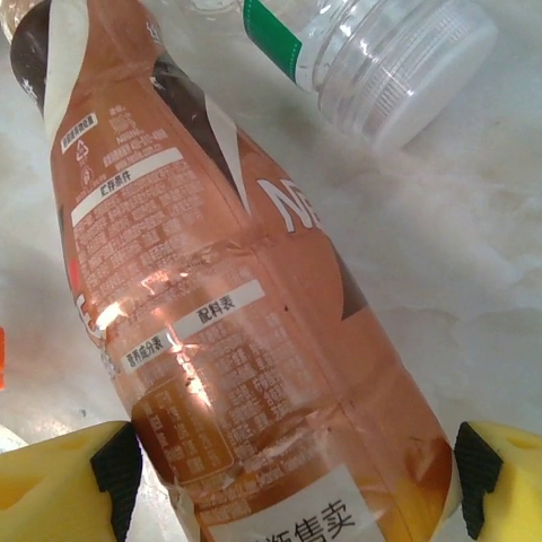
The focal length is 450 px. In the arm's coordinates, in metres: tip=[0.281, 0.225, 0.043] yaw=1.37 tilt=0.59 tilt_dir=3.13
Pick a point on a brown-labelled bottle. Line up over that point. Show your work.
Brown-labelled bottle: at (232, 338)
Going straight down, the gripper lands at: (299, 443)
Offset right in the image ~ -0.010 m
Offset up in the image ~ 0.023 m
Image right, in the arm's axes = (cos(yaw), sin(yaw)) = (cos(1.37), sin(1.37)) = (0.199, 0.980)
Image up, in the arm's axes = (-sin(yaw), cos(yaw)) = (-0.980, 0.199)
Move = offset right * image right + offset up * image up = -0.010 * (0.199, 0.980) + 0.023 * (-0.980, 0.199) = (-0.025, -0.005) m
Target = tip + move = (0.281, 0.225) + (-0.025, -0.005) = (0.256, 0.220) m
Length of the move = sqrt((-0.025)**2 + (-0.005)**2) = 0.025 m
Lined up already (within 0.02 m)? 0.025 >= 0.02, so no
